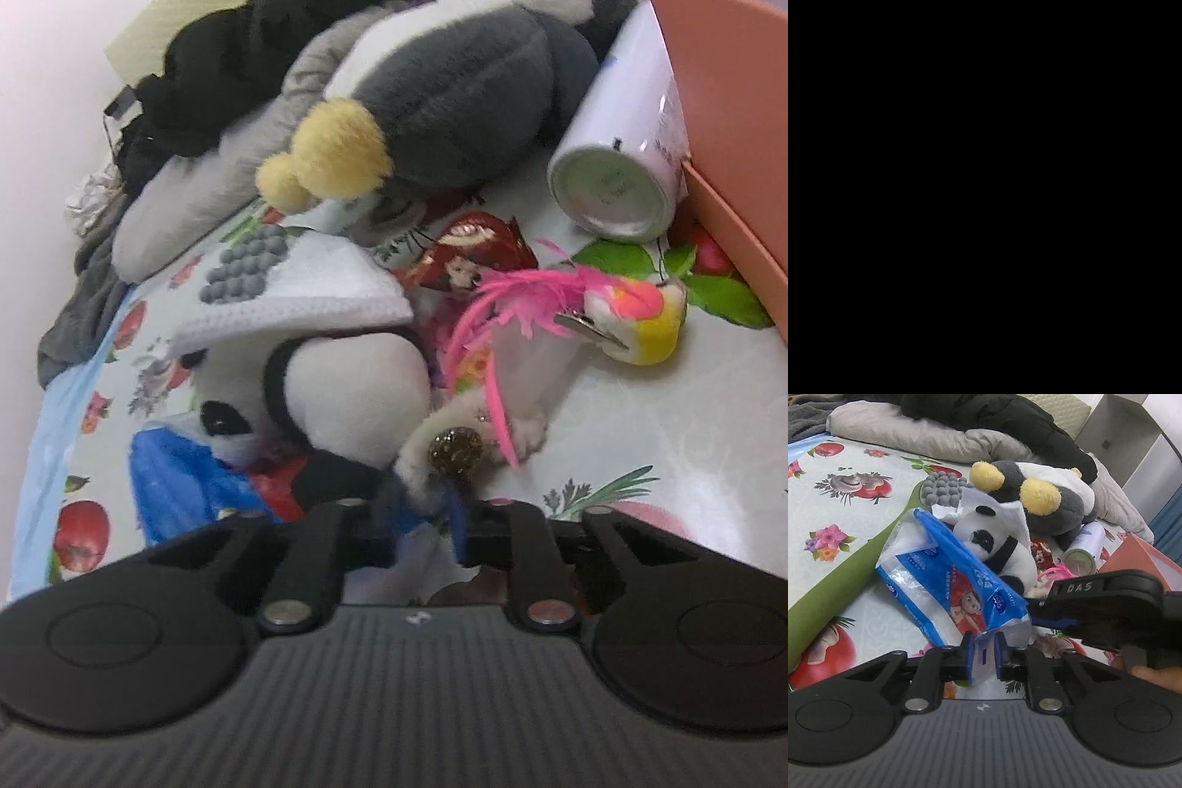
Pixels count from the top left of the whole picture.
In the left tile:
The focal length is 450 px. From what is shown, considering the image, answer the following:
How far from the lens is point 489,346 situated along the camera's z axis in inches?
6.61

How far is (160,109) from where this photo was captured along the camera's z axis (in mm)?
424

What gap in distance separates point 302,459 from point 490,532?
106 mm

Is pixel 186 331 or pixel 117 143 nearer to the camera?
pixel 186 331

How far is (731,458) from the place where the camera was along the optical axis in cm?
12.1

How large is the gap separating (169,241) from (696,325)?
552 mm

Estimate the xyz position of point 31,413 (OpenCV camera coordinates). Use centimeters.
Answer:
(-114.4, 7.5, 107.6)

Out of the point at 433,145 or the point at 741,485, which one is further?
the point at 433,145

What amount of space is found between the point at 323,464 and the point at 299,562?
0.280 ft

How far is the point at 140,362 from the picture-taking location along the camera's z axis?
41.2 cm

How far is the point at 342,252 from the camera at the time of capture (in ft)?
0.784

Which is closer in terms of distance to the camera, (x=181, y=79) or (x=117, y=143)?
(x=181, y=79)

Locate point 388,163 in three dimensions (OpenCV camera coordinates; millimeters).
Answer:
(-4, -102, 182)

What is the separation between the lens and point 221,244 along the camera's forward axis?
0.425m

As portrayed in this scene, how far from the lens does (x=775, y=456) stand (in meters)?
0.111

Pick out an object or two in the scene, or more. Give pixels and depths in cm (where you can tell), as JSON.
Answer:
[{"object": "glittery bead", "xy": [453, 449], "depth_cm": 15.5}, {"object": "pink-feathered toy", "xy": [626, 310], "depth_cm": 13.6}, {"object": "panda plush", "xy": [347, 388], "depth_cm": 16.5}, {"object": "white cloth", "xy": [305, 292]}]

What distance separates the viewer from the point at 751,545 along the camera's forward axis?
0.105 metres

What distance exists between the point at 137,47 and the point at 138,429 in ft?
5.771
